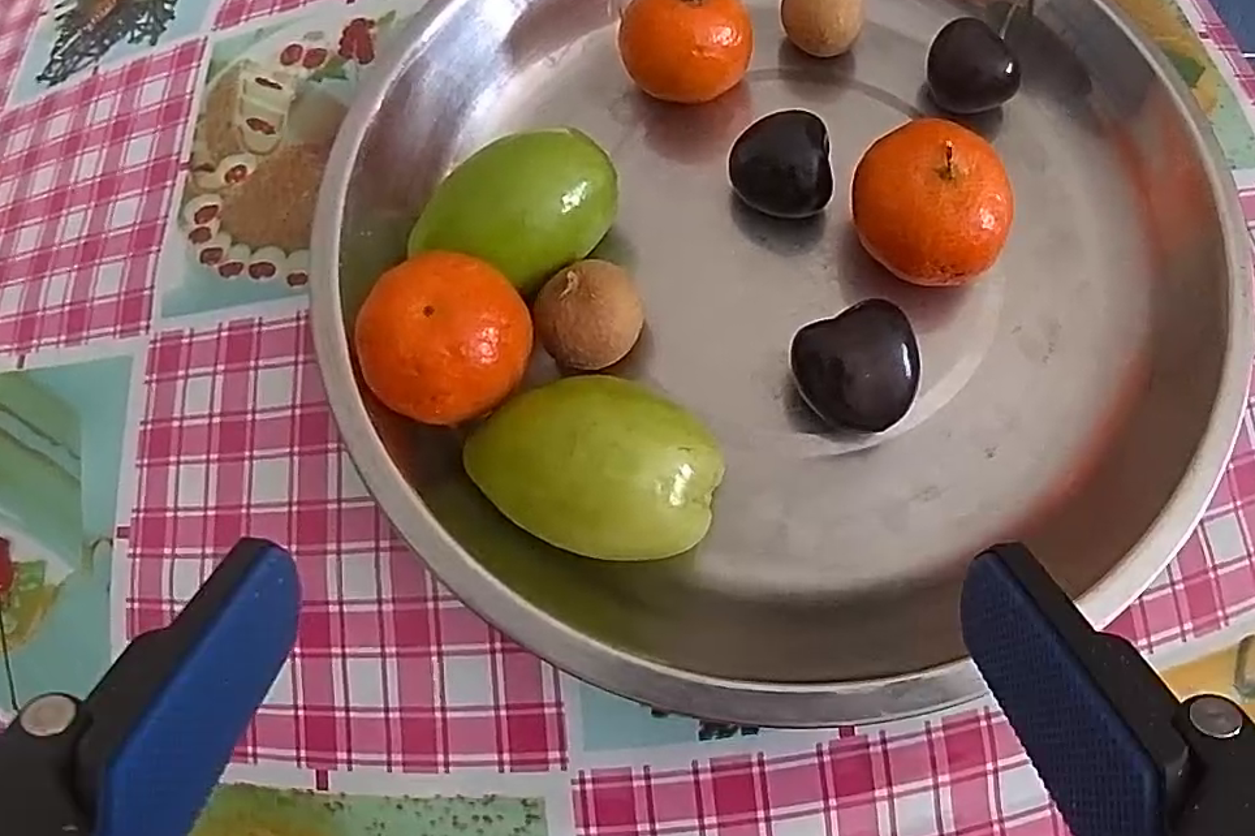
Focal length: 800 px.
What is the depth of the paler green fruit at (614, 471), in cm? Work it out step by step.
Physical span ≈ 5.0 cm
Edges: (483, 424), (711, 506)
Span in pixels = √((711 - 483)² + (506 - 424)²) = 242 px
Depth = focal length · physical span / span in pixels = 800 · 5.0 / 242 = 16.5 cm
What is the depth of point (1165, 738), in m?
0.058
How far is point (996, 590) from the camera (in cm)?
9.3
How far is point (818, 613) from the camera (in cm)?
16.4
